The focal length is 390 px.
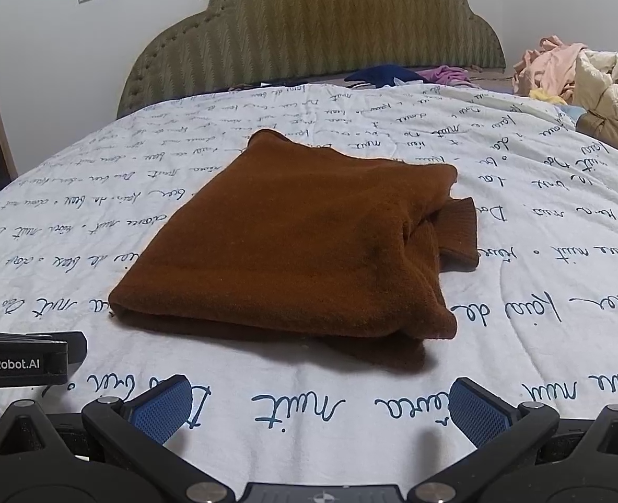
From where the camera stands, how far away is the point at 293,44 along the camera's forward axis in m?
1.411

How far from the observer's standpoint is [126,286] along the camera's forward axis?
0.226 meters

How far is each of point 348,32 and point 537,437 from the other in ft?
5.712

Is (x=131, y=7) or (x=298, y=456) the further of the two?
(x=131, y=7)

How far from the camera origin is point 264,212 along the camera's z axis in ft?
0.886

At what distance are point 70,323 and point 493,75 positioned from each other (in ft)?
7.054

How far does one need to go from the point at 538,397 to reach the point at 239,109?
713 millimetres

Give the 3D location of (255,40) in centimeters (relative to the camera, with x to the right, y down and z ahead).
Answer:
(-20.7, -81.1, 133.0)

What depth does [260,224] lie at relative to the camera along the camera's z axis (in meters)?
0.259

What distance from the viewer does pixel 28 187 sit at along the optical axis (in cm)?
47.8

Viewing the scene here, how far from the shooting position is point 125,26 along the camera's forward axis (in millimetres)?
1110

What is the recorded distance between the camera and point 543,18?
5.441 ft

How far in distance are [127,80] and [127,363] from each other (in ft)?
4.273

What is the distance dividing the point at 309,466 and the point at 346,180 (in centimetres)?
20.6

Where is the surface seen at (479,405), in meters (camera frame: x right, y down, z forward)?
(0.051, 0.045, 0.102)

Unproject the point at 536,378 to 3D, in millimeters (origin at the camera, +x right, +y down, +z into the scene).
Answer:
(118, 64, 169)

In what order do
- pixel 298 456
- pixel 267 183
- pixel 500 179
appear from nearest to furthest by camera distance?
pixel 298 456 → pixel 267 183 → pixel 500 179

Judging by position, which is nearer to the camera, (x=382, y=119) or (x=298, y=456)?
(x=298, y=456)

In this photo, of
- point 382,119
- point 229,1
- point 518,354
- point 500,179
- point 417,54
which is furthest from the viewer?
point 417,54

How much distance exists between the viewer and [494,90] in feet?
4.015

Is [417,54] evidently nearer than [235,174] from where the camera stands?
No

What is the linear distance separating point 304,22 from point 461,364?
1.558 metres

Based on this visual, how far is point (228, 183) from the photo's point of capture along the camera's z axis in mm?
318
